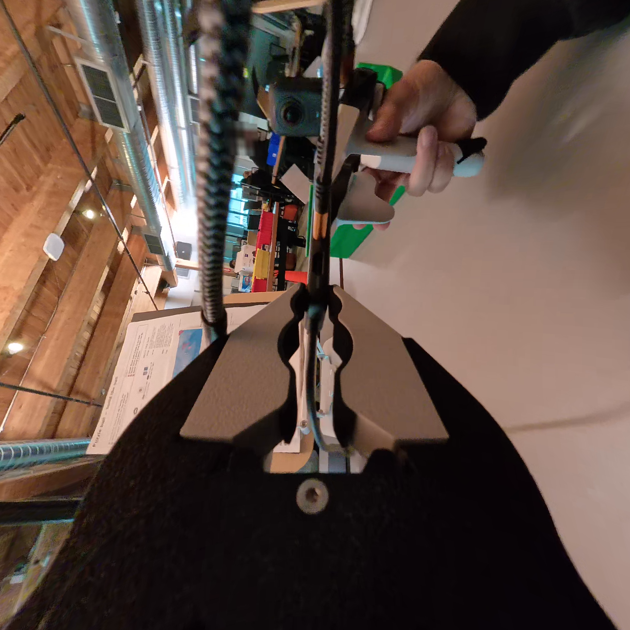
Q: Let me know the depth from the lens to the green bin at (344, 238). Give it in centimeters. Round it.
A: 56 cm
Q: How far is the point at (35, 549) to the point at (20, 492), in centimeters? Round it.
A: 185 cm
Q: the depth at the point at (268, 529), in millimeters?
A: 46 mm
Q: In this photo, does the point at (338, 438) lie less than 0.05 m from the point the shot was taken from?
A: no
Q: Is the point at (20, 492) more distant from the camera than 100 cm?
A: yes
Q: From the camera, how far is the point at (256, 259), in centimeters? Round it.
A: 219 cm
